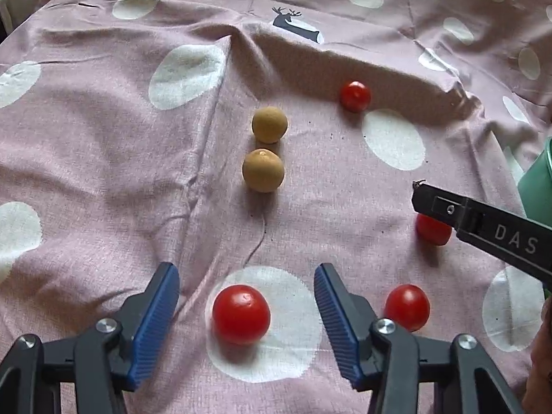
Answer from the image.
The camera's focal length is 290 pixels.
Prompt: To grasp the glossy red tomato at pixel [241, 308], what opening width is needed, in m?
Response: 0.027 m

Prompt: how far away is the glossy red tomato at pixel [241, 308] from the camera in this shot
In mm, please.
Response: 125 mm

